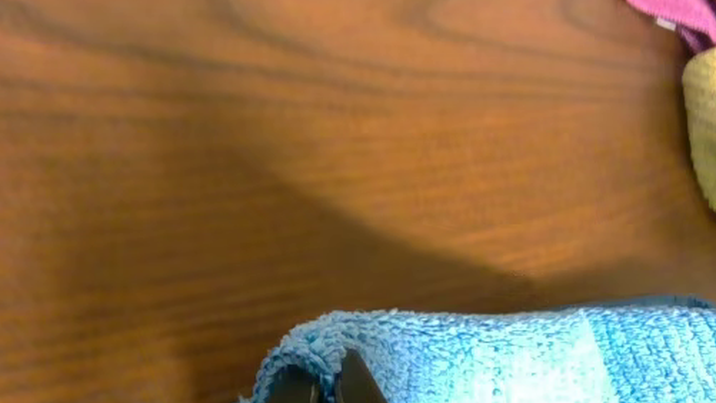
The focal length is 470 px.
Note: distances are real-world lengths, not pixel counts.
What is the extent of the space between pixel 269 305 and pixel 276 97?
8.6 centimetres

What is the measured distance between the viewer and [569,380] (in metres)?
0.163

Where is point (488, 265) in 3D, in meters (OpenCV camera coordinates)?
(0.060, 0.030, 0.221)

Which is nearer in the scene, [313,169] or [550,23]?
[313,169]

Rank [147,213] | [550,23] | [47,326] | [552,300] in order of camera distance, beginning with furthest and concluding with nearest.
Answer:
1. [550,23]
2. [552,300]
3. [147,213]
4. [47,326]

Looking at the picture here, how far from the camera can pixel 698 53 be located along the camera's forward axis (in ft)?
1.263

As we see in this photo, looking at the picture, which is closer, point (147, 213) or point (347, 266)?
point (147, 213)

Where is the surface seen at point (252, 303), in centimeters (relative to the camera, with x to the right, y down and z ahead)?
(-3.8, 3.6, 16.3)

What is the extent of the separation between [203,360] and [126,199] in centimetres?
6.0

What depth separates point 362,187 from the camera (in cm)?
20.0

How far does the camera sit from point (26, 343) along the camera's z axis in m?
0.127

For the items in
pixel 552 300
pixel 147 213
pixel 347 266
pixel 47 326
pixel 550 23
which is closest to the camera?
pixel 47 326

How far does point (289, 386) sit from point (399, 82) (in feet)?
0.596

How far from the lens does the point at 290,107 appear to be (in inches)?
7.69

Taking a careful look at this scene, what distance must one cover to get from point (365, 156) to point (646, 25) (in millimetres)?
297

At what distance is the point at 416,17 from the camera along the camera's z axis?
25.0 cm

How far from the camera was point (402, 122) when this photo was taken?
22.3 centimetres

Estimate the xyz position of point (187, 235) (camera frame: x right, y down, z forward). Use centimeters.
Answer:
(-6.0, 1.2, 15.9)

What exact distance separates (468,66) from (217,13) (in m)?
0.135

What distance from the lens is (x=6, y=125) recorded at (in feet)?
0.464

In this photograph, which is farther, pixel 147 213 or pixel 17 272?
pixel 147 213

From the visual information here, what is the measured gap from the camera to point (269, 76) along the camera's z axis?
7.68 inches

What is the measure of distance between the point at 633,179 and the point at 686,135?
0.283 ft
